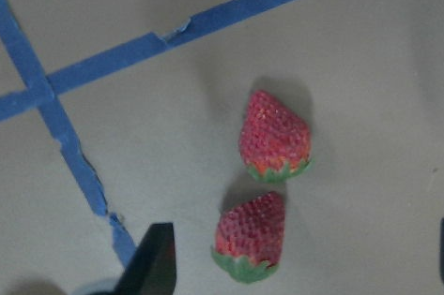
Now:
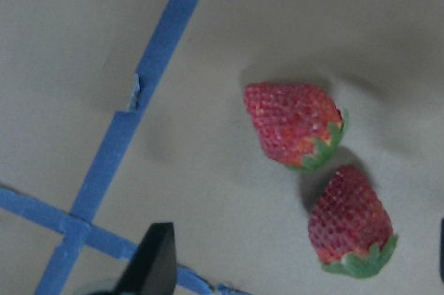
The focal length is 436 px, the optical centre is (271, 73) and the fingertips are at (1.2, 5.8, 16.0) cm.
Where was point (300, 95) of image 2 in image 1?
[298, 126]
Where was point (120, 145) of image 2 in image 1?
[132, 57]
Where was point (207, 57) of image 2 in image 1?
[247, 48]
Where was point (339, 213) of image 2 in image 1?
[257, 223]
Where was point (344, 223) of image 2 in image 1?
[256, 232]
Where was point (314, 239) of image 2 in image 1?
[225, 229]
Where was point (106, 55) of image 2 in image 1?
out of view
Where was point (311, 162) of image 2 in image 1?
[270, 175]
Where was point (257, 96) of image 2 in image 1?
[265, 103]
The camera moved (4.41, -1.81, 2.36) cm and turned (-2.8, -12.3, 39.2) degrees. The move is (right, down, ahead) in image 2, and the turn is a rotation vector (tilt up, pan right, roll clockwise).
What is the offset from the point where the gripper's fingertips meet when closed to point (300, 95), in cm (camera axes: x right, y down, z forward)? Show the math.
In image 1: (298, 126)
Lens distortion: small
With the camera's turn undone = (298, 126) rotated by (2.8, 12.3, -39.2) degrees = (409, 46)
Parallax in x = 409 - 300 = 109 px
Pixels from centre = 409 - 271 = 138 px
Depth = (focal length * move right - pixels from centre * move ahead) / parallax = (436 * 4.41 - 138 * 2.36) / 109 = (1922.76 - 325.68) / 109 = 1597.08 / 109 = 14.7 cm
Right of the camera = (x - centre x) * depth / focal length = (300 - 271) * 14.7 / 436 = 1.0 cm
Down from the camera = (y - centre y) * depth / focal length = (95 - 73) * 14.7 / 436 = 0.7 cm
Offset = (right, down, depth) - fingertips = (1.0, 0.7, 14.7) - (1.2, 5.8, 16.0) = (-0.2, -5.1, -1.3) cm
Between the fingers? no
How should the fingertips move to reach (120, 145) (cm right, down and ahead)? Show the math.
In image 1: (132, 57)
Lens distortion: small
With the camera's turn undone = (132, 57) rotated by (2.8, 12.3, -39.2) degrees = (236, 96)
Parallax in x = 236 - 120 = 116 px
Pixels from centre = 236 - 271 = -35 px
Depth = (focal length * move right - pixels from centre * move ahead) / parallax = (436 * 4.41 - (-35) * 2.36) / 116 = (1922.76 - (-82.6)) / 116 = 2005.36 / 116 = 17.3 cm
Right of the camera = (x - centre x) * depth / focal length = (120 - 271) * 17.3 / 436 = -6.0 cm
Down from the camera = (y - centre y) * depth / focal length = (145 - 73) * 17.3 / 436 = 2.9 cm
Offset = (right, down, depth) - fingertips = (-6.0, 2.9, 17.3) - (1.2, 5.8, 16.0) = (-7.2, -2.9, 1.3) cm
Between the fingers? no
